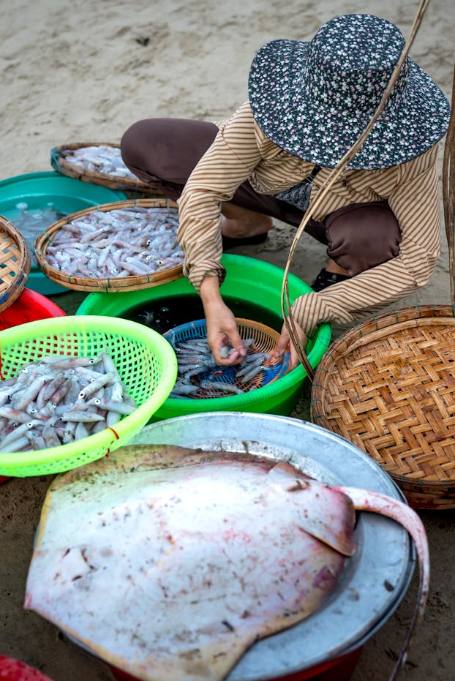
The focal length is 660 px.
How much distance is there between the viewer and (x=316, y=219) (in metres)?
2.80

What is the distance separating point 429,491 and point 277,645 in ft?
2.61

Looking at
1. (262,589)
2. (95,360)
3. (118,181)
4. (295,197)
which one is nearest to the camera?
(262,589)

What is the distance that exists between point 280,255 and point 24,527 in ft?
6.26

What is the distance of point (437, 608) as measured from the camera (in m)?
2.17

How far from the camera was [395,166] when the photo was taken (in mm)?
2415

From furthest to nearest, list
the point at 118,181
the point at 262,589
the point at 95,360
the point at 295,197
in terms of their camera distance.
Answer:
the point at 118,181
the point at 295,197
the point at 95,360
the point at 262,589

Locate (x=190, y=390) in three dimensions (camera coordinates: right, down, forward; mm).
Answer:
(-152, 205, 2732)

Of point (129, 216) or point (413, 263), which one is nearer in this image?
point (413, 263)

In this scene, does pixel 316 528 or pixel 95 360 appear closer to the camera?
pixel 316 528

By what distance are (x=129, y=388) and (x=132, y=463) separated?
0.37 metres

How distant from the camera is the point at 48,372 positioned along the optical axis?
2.32 metres

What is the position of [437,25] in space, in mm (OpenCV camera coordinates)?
(1642, -2471, 5238)

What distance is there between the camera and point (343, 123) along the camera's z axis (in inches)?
88.4

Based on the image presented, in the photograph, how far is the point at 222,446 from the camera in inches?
84.5

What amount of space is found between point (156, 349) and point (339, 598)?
0.98 m

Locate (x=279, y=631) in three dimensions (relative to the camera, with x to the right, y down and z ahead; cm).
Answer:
(13, 72, 164)

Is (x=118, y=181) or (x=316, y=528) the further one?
(x=118, y=181)

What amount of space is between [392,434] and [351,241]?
78 cm

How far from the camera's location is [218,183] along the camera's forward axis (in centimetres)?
271

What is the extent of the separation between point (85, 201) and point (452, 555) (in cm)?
269

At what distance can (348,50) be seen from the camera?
7.13 feet

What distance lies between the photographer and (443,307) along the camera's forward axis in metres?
2.63
